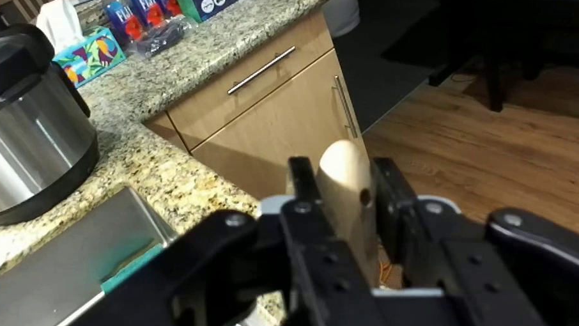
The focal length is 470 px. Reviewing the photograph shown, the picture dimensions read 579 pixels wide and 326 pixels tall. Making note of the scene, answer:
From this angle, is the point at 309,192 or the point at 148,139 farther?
the point at 148,139

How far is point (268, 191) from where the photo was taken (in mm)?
1214

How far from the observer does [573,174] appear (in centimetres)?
149.4

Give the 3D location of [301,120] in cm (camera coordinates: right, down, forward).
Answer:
(3.1, -10.9, 119.6)

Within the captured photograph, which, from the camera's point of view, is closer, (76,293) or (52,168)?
(52,168)

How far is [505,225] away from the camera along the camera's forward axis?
12.1cm

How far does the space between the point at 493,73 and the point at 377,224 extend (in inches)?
70.05

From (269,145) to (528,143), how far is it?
0.990 m

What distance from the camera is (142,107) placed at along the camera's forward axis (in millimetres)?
910

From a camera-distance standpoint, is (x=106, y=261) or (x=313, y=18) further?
(x=313, y=18)

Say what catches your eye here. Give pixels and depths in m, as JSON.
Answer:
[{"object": "wooden floor", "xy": [544, 171], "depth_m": 1.537}]

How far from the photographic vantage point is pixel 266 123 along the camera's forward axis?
113.1 cm

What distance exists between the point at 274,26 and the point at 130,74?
359 mm

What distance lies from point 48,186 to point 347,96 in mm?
798

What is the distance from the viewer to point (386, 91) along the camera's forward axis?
2158 mm

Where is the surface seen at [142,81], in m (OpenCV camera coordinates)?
(-0.327, -0.181, 1.017)

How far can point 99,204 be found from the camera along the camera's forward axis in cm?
70.4

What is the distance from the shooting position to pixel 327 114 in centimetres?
124.1
